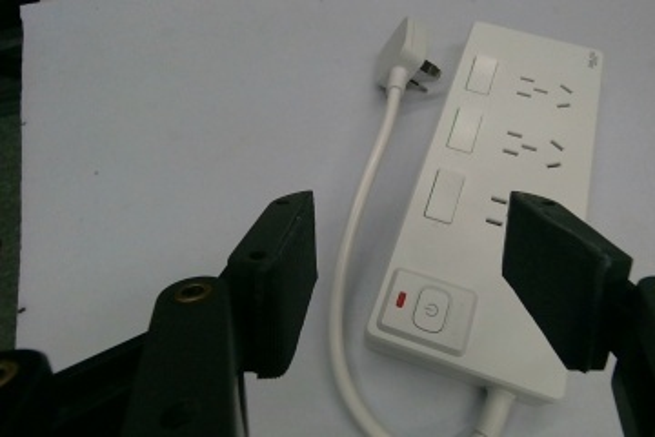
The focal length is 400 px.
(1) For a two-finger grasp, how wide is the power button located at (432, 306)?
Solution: 1.3 centimetres
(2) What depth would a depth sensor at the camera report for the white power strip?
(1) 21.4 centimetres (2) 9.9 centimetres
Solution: (1)
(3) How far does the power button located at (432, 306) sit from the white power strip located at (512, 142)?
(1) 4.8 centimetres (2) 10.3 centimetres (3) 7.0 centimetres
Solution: (2)
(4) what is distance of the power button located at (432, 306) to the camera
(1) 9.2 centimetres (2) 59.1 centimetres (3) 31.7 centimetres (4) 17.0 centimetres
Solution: (4)
